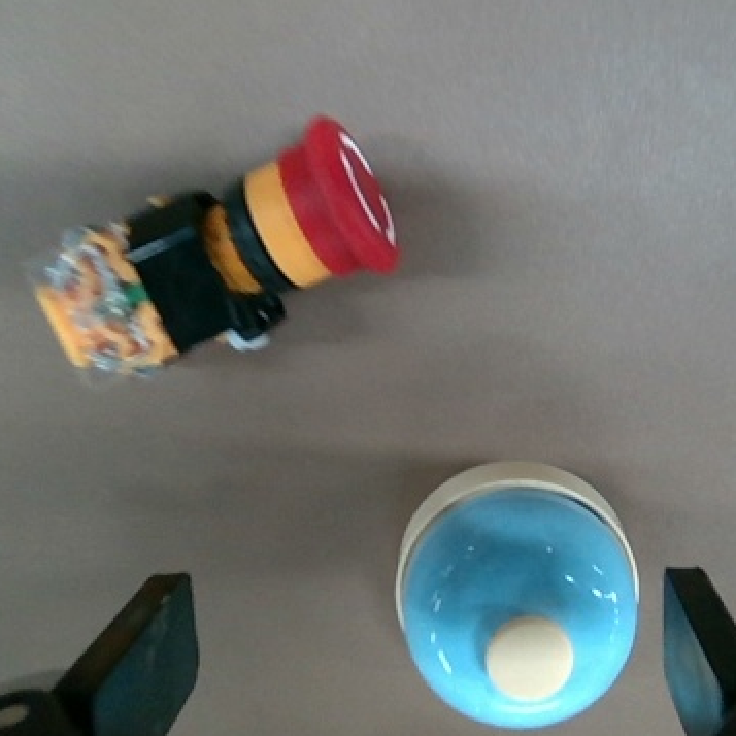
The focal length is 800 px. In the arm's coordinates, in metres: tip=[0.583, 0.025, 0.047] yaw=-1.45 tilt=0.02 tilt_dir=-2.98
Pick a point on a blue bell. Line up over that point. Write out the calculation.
Blue bell: pixel (518, 592)
Going straight down, the gripper lands at: (435, 525)
Offset right in the image: about 0.020 m
Offset up in the image: about -0.011 m
Image right, in the arm's axes = (cos(yaw), sin(yaw)) = (cos(-1.45), sin(-1.45)) = (0.121, -0.993)
Image up, in the arm's axes = (-sin(yaw), cos(yaw)) = (0.993, 0.121)
Move = offset right * image right + offset up * image up = 0.020 * (0.121, -0.993) + (-0.011) * (0.993, 0.121) = (-0.009, -0.021) m
New position = tip + move = (0.583, 0.025) + (-0.009, -0.021) = (0.574, 0.004) m
Distance to move = sqrt((-0.009)^2 + (-0.021)^2) = 0.023 m
Already lined up (within 0.02 m)? 0.023 >= 0.02, so no
